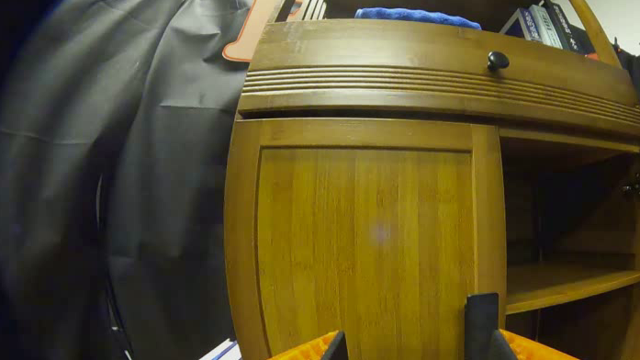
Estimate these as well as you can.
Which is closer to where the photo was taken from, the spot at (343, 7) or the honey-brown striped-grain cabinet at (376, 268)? It looks like the honey-brown striped-grain cabinet at (376, 268) is nearer.
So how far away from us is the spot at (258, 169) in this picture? Its depth is about 27.5 centimetres.
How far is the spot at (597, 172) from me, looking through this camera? Its depth is about 33.7 centimetres.
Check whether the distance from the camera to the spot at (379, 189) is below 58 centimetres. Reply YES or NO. YES
